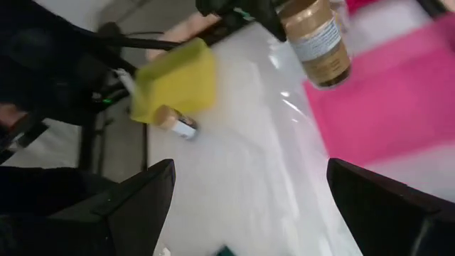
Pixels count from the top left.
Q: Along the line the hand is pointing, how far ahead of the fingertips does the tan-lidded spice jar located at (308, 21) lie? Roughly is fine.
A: 18 centimeters from the fingertips.
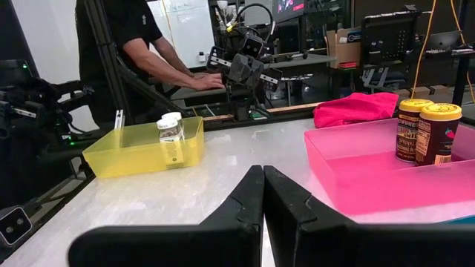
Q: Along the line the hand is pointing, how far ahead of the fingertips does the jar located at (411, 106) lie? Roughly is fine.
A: 30 centimeters from the fingertips.
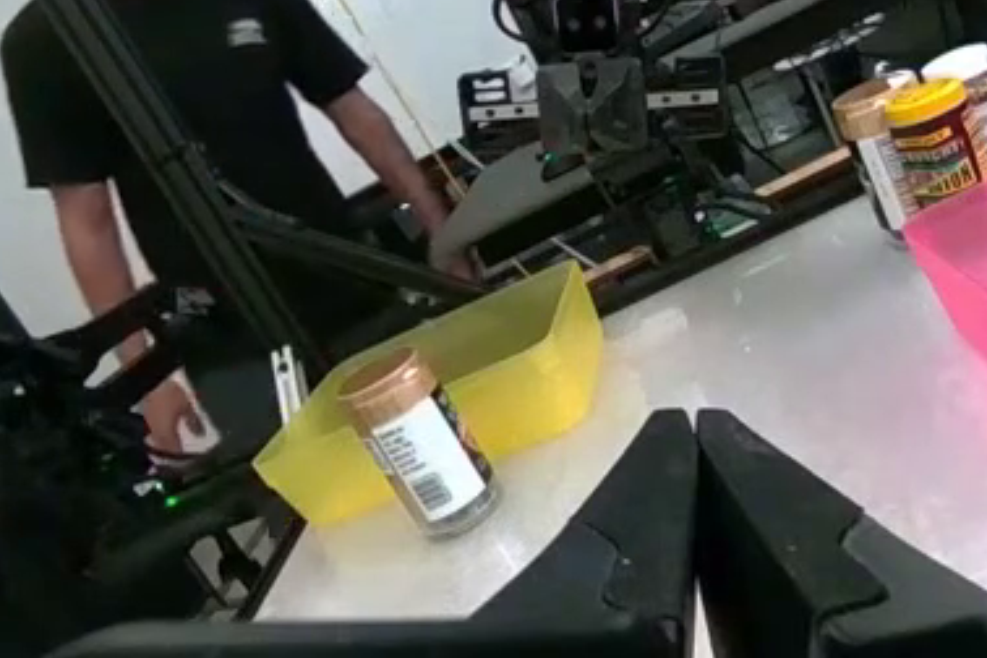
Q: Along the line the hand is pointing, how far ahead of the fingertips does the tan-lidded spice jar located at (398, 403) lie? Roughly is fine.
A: 35 centimeters from the fingertips.
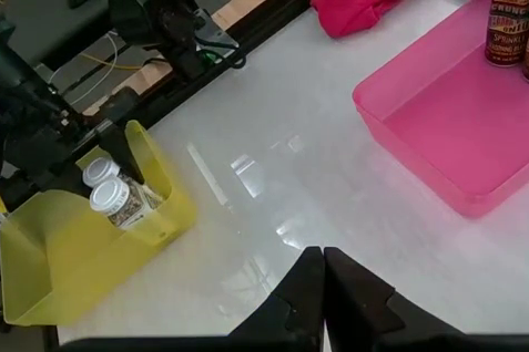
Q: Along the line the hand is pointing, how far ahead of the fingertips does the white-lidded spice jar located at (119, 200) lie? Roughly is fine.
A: 27 centimeters from the fingertips.
